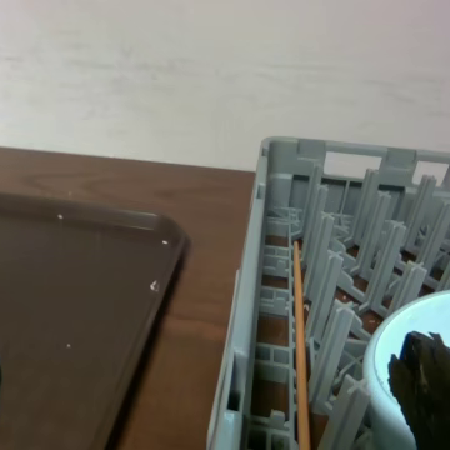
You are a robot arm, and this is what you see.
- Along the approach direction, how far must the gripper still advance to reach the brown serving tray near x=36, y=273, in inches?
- 10.3 inches
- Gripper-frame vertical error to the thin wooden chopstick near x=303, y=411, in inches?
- Down by 5.5 inches
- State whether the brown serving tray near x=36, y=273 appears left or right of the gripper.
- Left
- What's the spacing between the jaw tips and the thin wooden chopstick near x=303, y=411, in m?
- 0.189 meters
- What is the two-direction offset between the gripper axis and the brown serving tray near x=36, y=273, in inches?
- Left by 5.9 inches and down by 5.3 inches
